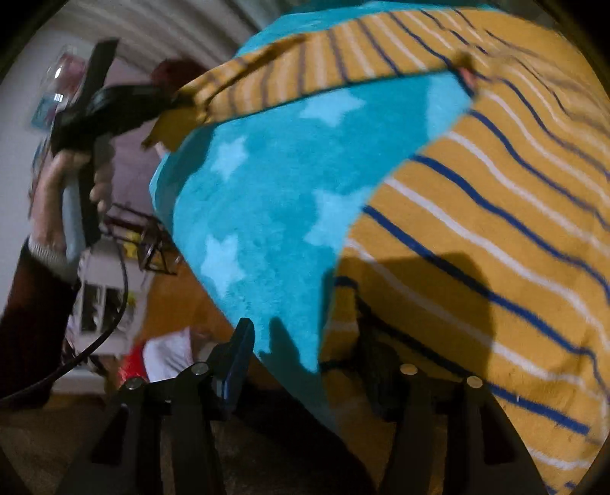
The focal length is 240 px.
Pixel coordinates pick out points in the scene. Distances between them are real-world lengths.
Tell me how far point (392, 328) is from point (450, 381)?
0.037 metres

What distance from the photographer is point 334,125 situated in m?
0.150

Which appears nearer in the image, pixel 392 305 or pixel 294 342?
pixel 392 305

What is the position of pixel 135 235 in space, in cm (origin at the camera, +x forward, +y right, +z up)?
(136.6, -119.4, 18.7)

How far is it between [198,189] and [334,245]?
169mm

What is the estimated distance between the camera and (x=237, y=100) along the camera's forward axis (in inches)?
7.92

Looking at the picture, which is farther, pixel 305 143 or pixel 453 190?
pixel 305 143

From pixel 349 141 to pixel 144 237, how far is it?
1627 millimetres

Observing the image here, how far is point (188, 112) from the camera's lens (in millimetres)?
213

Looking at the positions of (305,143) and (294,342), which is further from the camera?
(305,143)

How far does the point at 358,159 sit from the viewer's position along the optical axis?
0.135 meters

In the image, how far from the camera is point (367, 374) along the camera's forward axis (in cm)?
8.0

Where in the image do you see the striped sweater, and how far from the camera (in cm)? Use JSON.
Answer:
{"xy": [495, 236], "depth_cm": 7.8}

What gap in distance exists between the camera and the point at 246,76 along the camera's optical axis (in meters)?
0.196

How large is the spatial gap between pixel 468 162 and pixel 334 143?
9.1cm

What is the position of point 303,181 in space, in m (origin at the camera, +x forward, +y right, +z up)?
(0.153, 0.001, 0.055)

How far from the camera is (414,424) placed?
47mm

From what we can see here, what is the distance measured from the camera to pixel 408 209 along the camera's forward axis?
0.098 metres
